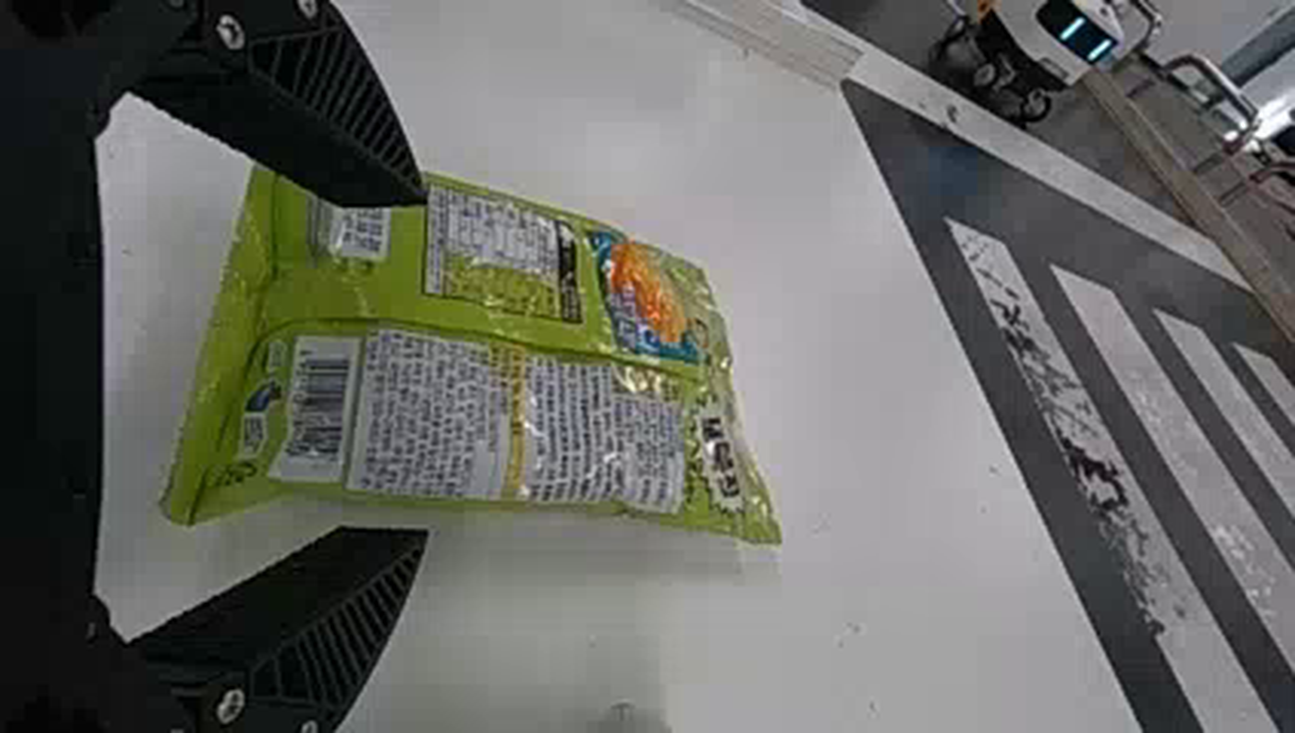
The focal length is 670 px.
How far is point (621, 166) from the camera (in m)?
0.45
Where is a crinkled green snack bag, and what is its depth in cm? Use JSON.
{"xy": [465, 352], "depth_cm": 24.2}
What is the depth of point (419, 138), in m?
0.37
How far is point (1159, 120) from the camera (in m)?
6.37
